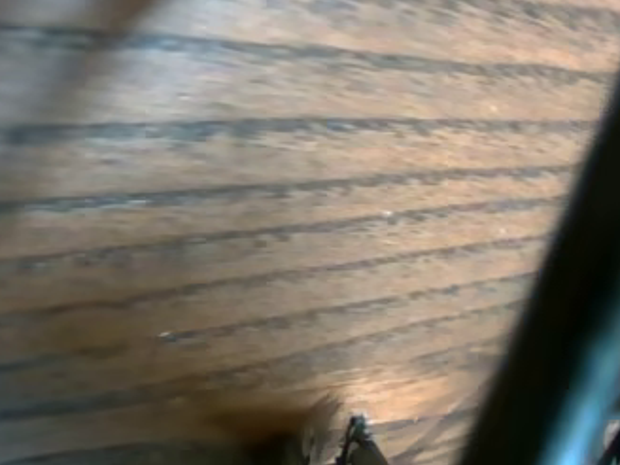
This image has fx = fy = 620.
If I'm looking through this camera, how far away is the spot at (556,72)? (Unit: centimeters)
8.7 cm.
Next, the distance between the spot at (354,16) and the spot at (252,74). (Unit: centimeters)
~1.3 cm
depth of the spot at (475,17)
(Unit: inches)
Looks like 2.9 in.
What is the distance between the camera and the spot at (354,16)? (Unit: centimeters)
It's roughly 6.6 cm from the lens.
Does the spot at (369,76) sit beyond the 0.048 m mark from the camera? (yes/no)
yes
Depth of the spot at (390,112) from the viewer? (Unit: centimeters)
7.4 cm.
